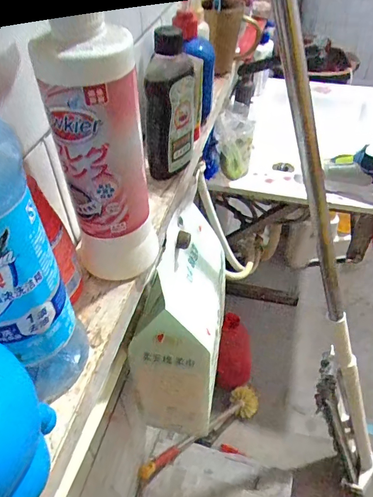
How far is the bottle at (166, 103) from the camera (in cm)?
40.3
